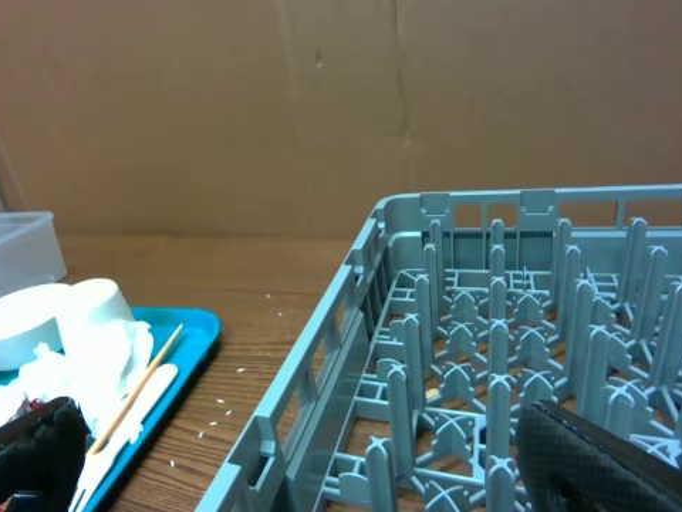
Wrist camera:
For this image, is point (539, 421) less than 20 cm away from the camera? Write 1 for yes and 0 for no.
1
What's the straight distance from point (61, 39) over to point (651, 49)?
777 mm
